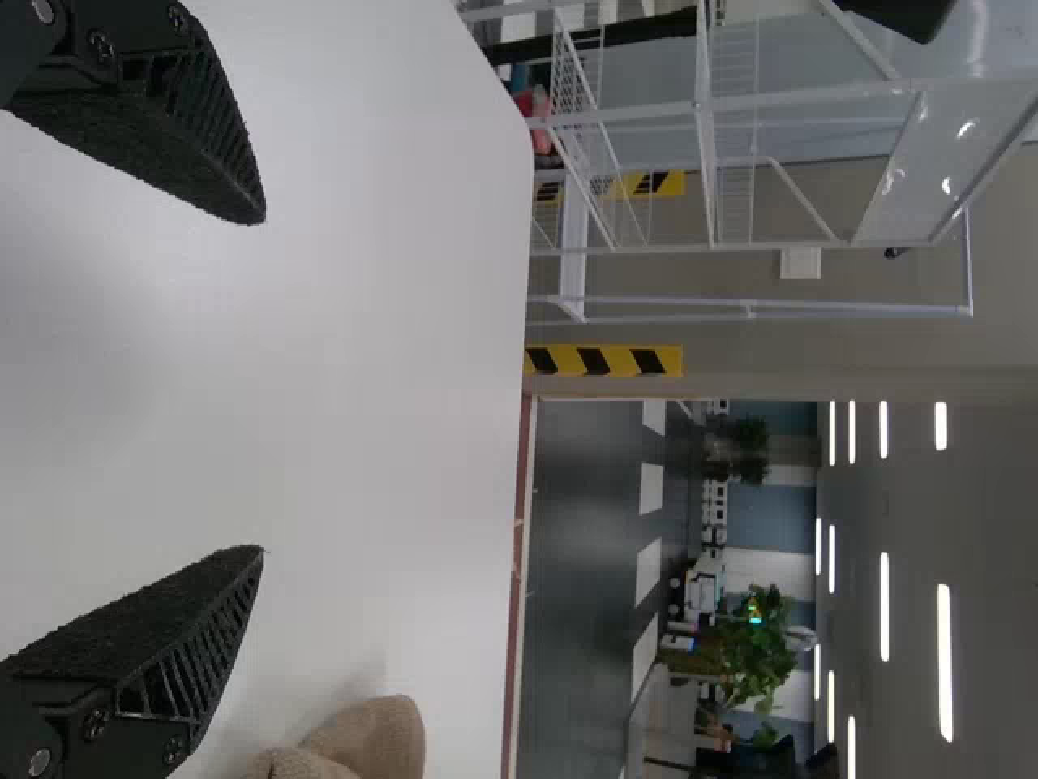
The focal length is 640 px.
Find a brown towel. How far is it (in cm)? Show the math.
Location: (377, 737)
Edges: (307, 737), (424, 737)
Span in pixels = 424 − 307 = 117 px
True span ≈ 6.0 cm
Distance from the camera = focal length × true span ÷ span in pixels = 640 × 6.0 ÷ 117 = 32.8 cm
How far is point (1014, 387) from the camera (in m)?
2.01
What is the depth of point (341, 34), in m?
0.33
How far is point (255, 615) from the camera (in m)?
0.28
